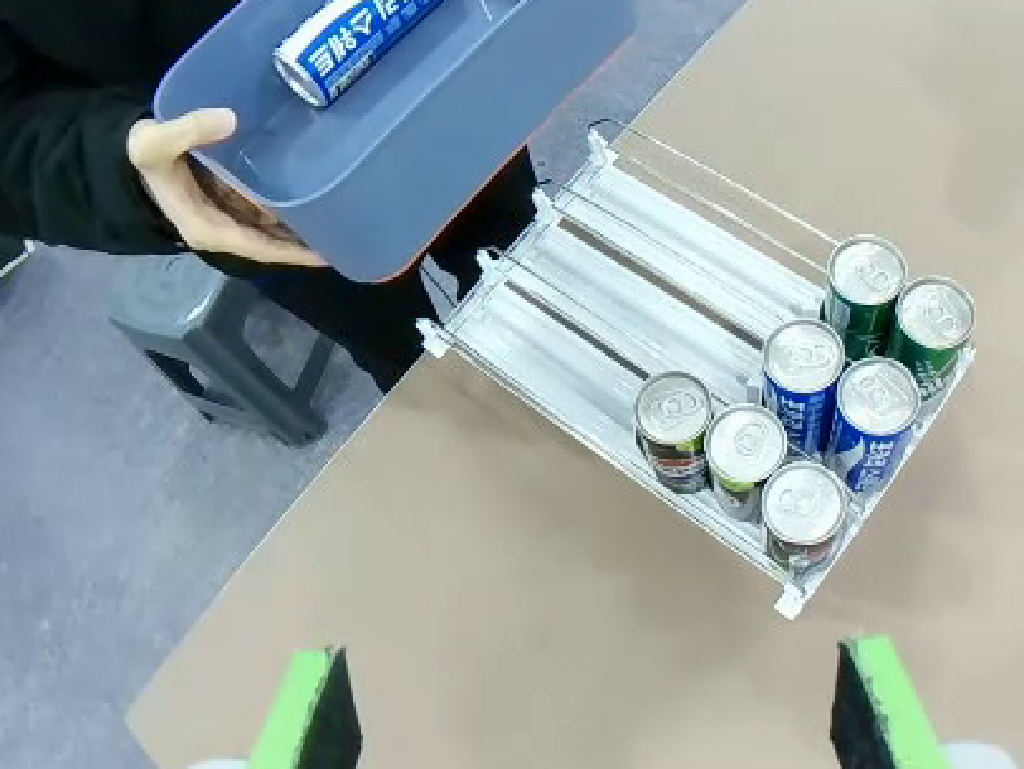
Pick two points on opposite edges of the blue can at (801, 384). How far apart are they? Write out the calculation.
Physical size ≈ 4.5 cm
Edge pixels: (761, 376), (833, 391)
Size in pixels = √((833 - 761)² + (391 - 376)²) = 74 px
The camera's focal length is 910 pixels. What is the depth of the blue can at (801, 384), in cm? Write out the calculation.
Depth = focal length × physical size / size in pixels = 910 × 4.5 / 74 = 55.3 cm
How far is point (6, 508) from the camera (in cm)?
182.3
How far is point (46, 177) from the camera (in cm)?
52.9
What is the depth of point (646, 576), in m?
0.661
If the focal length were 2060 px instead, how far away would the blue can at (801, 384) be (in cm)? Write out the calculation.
Depth = focal length × physical size / size in pixels = 2060 × 4.5 / 74 = 125.3 cm
